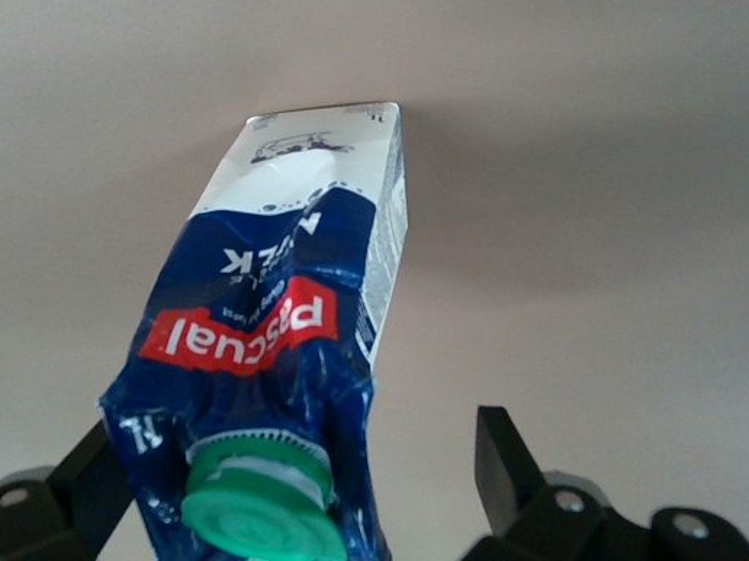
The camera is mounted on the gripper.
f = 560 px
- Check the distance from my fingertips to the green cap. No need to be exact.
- 6 cm
